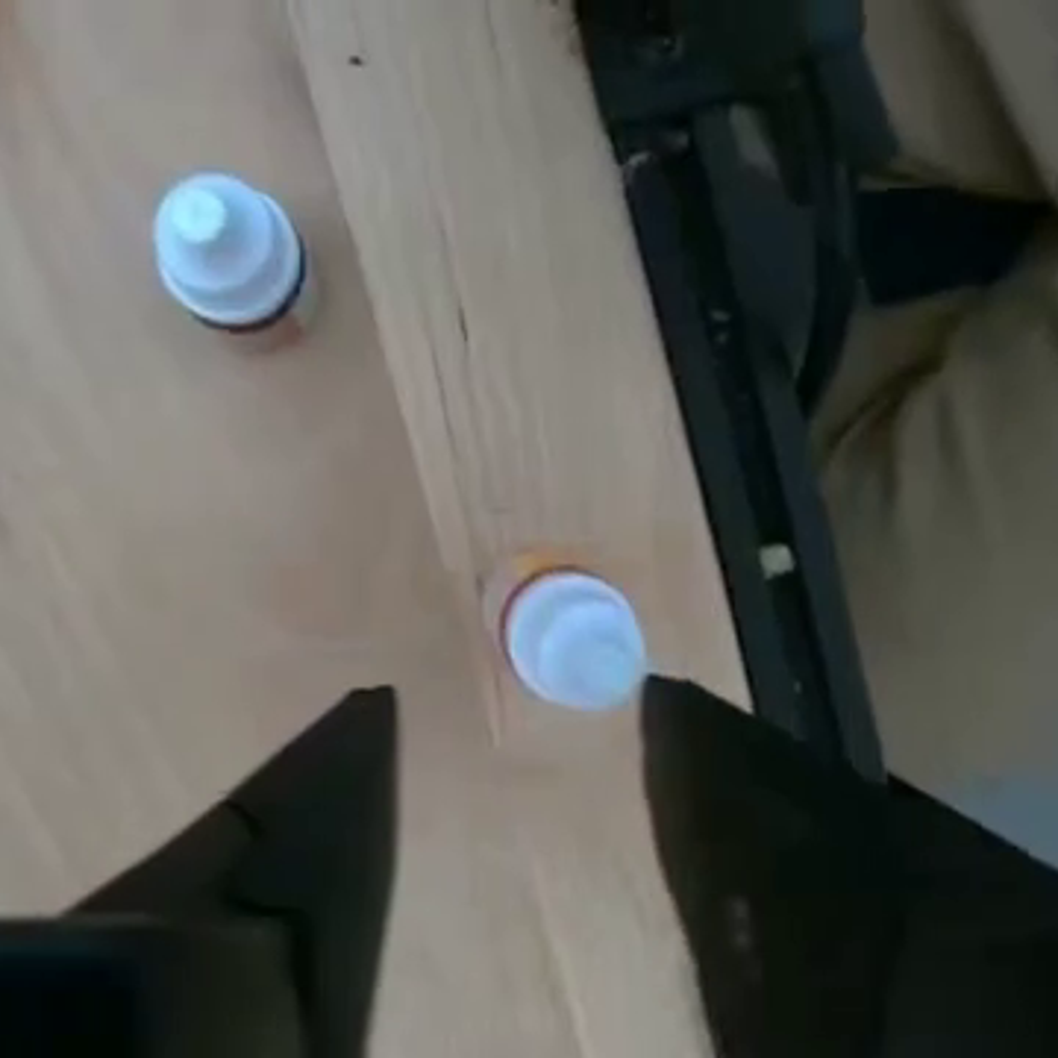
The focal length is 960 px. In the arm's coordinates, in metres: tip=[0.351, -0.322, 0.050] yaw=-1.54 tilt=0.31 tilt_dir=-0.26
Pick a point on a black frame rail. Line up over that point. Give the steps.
Black frame rail: pixel (747, 468)
Spot straight below the gripper: (460, 638)
Gap right in the picture ≈ 0.050 m
Gap up in the picture ≈ 0.027 m
Picture right, in the arm's axes = (cos(yaw), sin(yaw)) = (cos(-1.54), sin(-1.54)) = (0.031, -1.000)
Picture up, in the arm's axes = (-sin(yaw), cos(yaw)) = (1.000, 0.031)
Move = gap right · picture right + gap up · picture up = 0.050 · (0.031, -1.000) + 0.027 · (1.000, 0.031) = (0.029, -0.049) m
Target = tip + move = (0.351, -0.322) + (0.029, -0.049) = (0.380, -0.371) m
Length of the move = √(0.029² + (-0.049)²) = 0.057 m
Lined up already (within 0.02 m)? 0.057 ≥ 0.02, so no
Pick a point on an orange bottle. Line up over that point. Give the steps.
Orange bottle: pixel (574, 636)
Spot straight below the gripper: (460, 638)
Gap right in the picture ≈ 0.009 m
Gap up in the picture ≈ 0.006 m
Picture right, in the arm's axes = (cos(yaw), sin(yaw)) = (cos(-1.54), sin(-1.54)) = (0.031, -1.000)
Picture up, in the arm's axes = (-sin(yaw), cos(yaw)) = (1.000, 0.031)
Move = gap right · picture right + gap up · picture up = 0.009 · (0.031, -1.000) + 0.006 · (1.000, 0.031) = (0.006, -0.009) m
Target = tip + move = (0.351, -0.322) + (0.006, -0.009) = (0.357, -0.331) m
Length of the move = √(0.006² + (-0.009)²) = 0.011 m
Lined up already (within 0.02 m)? 0.011 < 0.02, so yes
